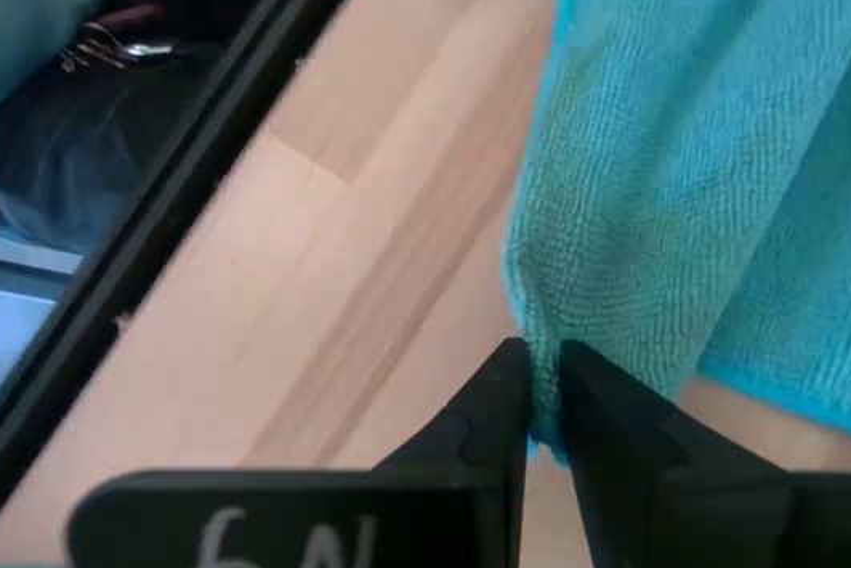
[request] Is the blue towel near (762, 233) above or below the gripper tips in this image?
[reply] above
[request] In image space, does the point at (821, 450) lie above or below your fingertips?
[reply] below
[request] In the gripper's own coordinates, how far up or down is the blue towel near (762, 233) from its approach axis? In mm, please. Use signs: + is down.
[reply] -27
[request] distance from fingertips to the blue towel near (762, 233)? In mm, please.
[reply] 56
